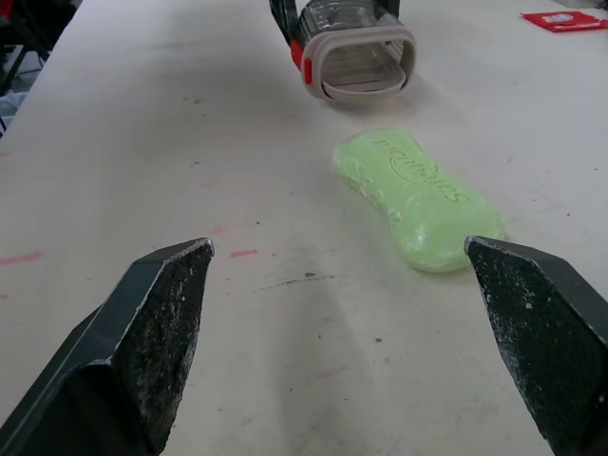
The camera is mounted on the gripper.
What's the 3D distance point (503,269) to point (566,296)? (Unit: millimetres)
Approx. 20 mm
From the camera, how far is point (372,28)? (Unit: millimetres)
Approx. 239 mm
depth of point (566,296)
(Unit: millimetres)
Approx. 65 mm
Which is farther out, point (317,260) or point (335,44)?
Point (335,44)
